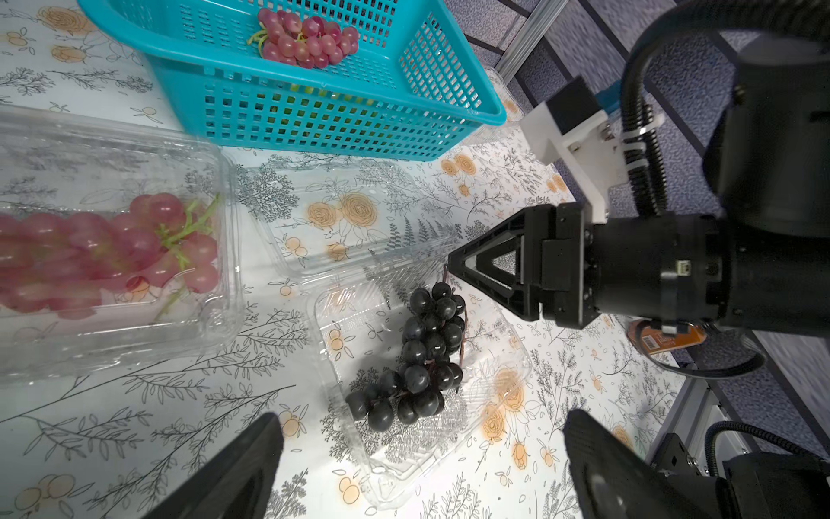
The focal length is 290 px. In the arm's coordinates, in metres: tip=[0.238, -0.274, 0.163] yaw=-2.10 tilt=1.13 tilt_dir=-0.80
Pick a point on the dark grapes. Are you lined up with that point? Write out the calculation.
Dark grapes: pixel (422, 355)
Spot straight below the gripper: (314, 446)
Error right in the image: about 0.066 m
Error up in the image: about 0.058 m
Image right, in the arm's axes = (cos(yaw), sin(yaw)) = (cos(-2.10), sin(-2.10)) = (-0.505, -0.863)
Image up, in the arm's axes = (-sin(yaw), cos(yaw)) = (0.863, -0.505)
Move = error right * image right + error up * image up = 0.066 * (-0.505, -0.863) + 0.058 * (0.863, -0.505) = (0.017, -0.086) m
Target = tip + move = (0.238, -0.274) + (0.017, -0.086) = (0.255, -0.360) m
Distance to move = sqrt(0.017^2 + (-0.086)^2) = 0.088 m
Lined up (within 0.02 m)? 0.088 >= 0.02, so no
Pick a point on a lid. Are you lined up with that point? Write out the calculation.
Lid: pixel (351, 225)
Spot straight below the gripper: (314, 446)
Error right in the image: about 0.001 m
Error up in the image: about 0.180 m
Image right, in the arm's axes = (cos(yaw), sin(yaw)) = (cos(-2.10), sin(-2.10)) = (-0.505, -0.863)
Image up, in the arm's axes = (-sin(yaw), cos(yaw)) = (0.863, -0.505)
Move = error right * image right + error up * image up = 0.001 * (-0.505, -0.863) + 0.180 * (0.863, -0.505) = (0.155, -0.092) m
Target = tip + move = (0.238, -0.274) + (0.155, -0.092) = (0.393, -0.366) m
Distance to move = sqrt(0.155^2 + (-0.092)^2) = 0.180 m
Lined up (within 0.02 m)? 0.180 >= 0.02, so no
